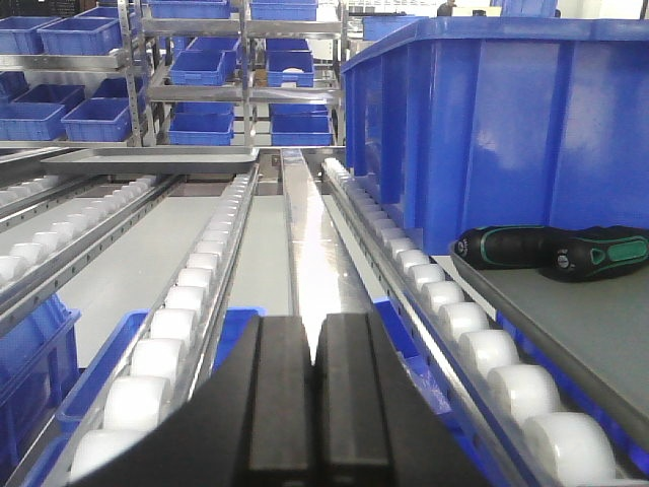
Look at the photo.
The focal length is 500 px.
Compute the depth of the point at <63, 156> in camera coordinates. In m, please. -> 0.896 m
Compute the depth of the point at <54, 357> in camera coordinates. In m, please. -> 1.070 m
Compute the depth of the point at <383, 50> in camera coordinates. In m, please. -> 0.465 m
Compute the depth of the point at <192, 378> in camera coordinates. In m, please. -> 0.270 m
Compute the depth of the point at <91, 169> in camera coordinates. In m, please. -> 0.842 m
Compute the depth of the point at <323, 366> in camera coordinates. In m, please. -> 0.092 m
